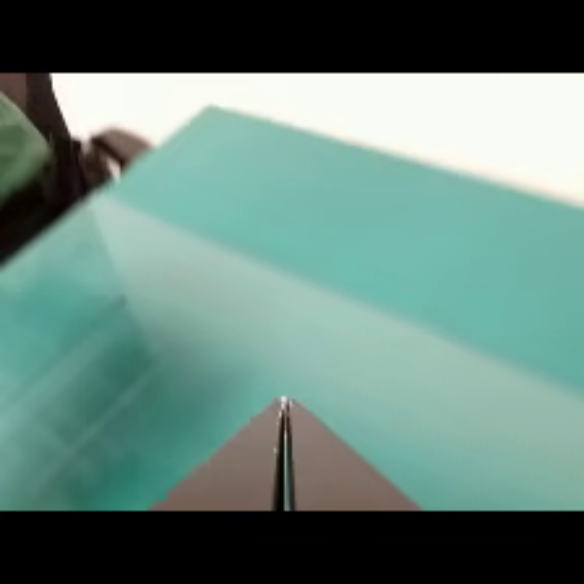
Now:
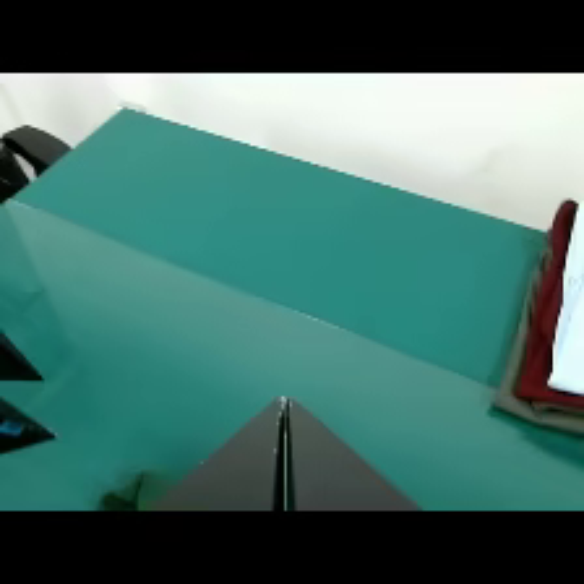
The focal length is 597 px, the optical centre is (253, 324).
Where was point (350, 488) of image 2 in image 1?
on the gripper
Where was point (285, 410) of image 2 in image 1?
on the gripper
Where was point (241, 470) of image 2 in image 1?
on the gripper
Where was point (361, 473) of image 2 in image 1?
on the gripper
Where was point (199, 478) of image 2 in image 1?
on the gripper
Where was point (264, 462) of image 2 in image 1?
on the gripper
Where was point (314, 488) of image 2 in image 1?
on the gripper
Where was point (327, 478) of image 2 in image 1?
on the gripper
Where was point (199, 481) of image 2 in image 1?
on the gripper
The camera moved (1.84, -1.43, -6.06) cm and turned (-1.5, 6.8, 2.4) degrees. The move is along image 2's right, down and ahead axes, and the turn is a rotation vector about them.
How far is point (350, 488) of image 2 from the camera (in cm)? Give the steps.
In image 1: it moves with the camera, so can't triangulate
Estimated depth ≈ 11.1 cm
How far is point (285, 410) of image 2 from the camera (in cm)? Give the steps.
In image 1: it moves with the camera, so can't triangulate
Estimated depth ≈ 16.1 cm
